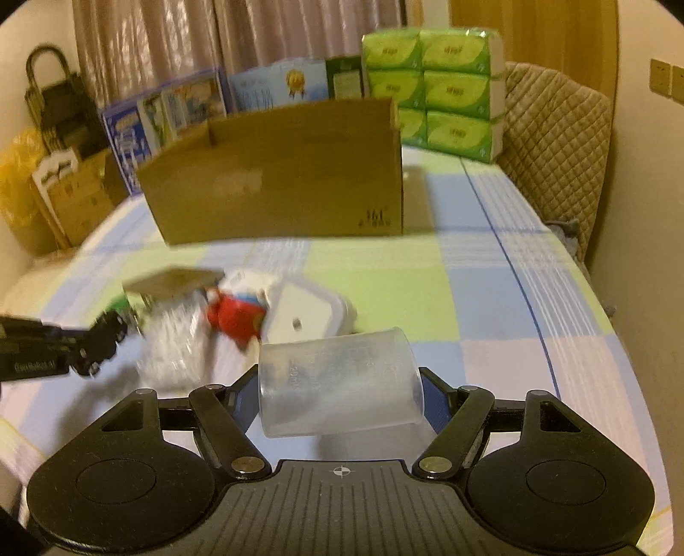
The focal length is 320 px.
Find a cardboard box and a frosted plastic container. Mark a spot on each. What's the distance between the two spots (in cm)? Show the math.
Cardboard box: at (312, 168), depth ≈ 31.2 cm
Frosted plastic container: at (352, 383), depth ≈ 12.1 cm
Difference across the image ≈ 16.9 cm
Depth difference = 31.2 - 12.1 = 19.1 cm
Distance = sqrt(difference across the image^2 + depth difference^2) = sqrt(16.9^2 + 19.1^2) = 25.5 cm
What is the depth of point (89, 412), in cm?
21.5
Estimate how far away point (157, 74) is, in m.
1.19
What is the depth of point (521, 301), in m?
0.27
